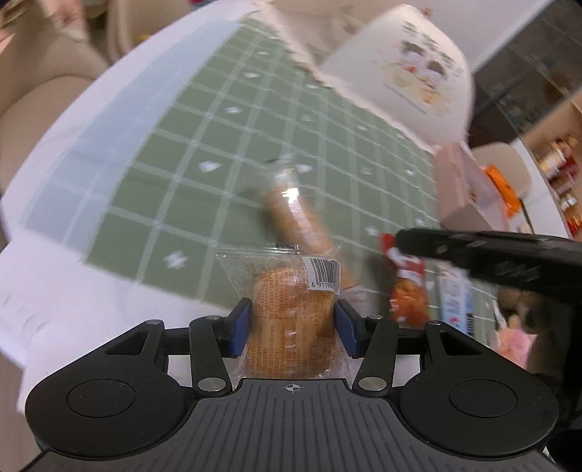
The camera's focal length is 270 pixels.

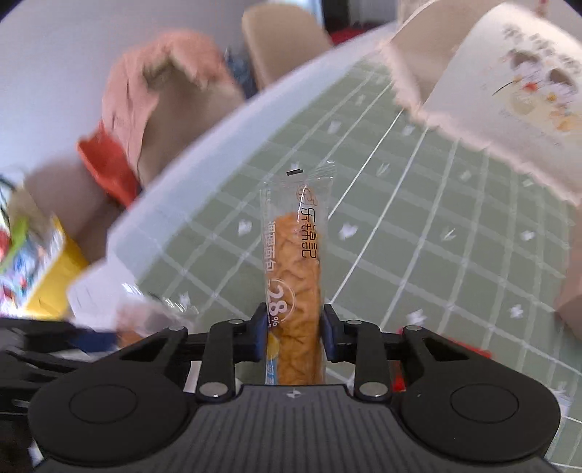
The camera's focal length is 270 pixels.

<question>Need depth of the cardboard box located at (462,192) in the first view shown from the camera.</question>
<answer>Estimated at 371 millimetres.</answer>
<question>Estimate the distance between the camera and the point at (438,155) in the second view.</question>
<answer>307 millimetres, roughly.</answer>
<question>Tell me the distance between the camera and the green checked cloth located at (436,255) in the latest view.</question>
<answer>Somewhere near 239 millimetres.</answer>
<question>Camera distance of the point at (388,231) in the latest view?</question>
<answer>The point at (388,231) in the latest view sits about 260 millimetres away.</answer>
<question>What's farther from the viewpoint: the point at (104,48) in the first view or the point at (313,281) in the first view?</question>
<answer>The point at (104,48) in the first view is the farther one.</answer>
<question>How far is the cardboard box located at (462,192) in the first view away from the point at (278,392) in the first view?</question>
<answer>Roughly 432 millimetres.</answer>
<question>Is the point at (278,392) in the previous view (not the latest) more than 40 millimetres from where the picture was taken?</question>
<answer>Yes.</answer>
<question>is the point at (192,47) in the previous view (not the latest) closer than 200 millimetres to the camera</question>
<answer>No.</answer>
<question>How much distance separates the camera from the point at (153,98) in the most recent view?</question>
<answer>Approximately 714 millimetres.</answer>
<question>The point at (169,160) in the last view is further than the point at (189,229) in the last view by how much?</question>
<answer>Depth difference is 628 millimetres.</answer>
